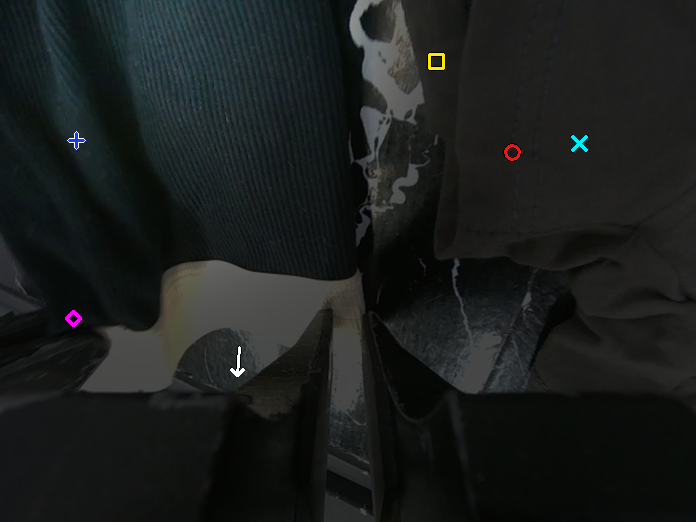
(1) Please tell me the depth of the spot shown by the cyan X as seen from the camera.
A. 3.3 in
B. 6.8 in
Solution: A
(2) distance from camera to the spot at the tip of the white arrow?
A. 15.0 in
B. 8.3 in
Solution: B
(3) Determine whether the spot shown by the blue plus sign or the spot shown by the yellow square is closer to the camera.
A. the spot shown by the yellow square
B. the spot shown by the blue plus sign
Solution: A
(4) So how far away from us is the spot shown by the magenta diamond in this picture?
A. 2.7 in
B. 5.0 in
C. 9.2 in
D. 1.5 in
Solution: B
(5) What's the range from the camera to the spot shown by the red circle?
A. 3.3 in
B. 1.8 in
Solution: A
